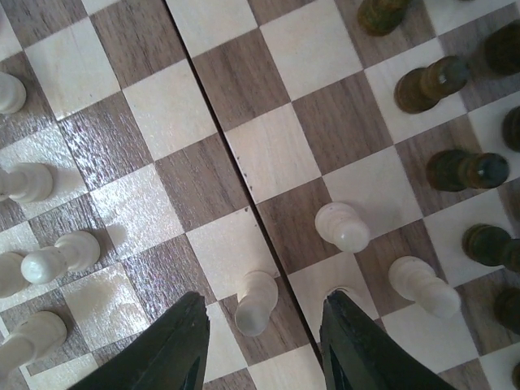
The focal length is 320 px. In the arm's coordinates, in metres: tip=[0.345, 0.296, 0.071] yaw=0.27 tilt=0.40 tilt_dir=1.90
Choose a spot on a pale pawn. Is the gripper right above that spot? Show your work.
Pale pawn: pixel (75, 252)
Spot straight below the gripper: (265, 287)
Offset right in the picture ~ -0.071 m
Offset up in the picture ~ 0.011 m
Picture right, in the arm's axes = (cos(yaw), sin(yaw)) = (cos(0.27), sin(0.27)) = (0.964, 0.267)
Picture up, in the arm's axes = (-sin(yaw), cos(yaw)) = (-0.267, 0.964)
Move = offset right * picture right + offset up * picture up = -0.071 * (0.964, 0.267) + 0.011 * (-0.267, 0.964) = (-0.071, -0.008) m
Goal = tip + move = (0.345, 0.296) + (-0.071, -0.008) = (0.274, 0.288) m
Distance to move = sqrt((-0.071)**2 + (-0.008)**2) = 0.071 m
Lined up (within 0.02 m)? 0.071 >= 0.02, so no
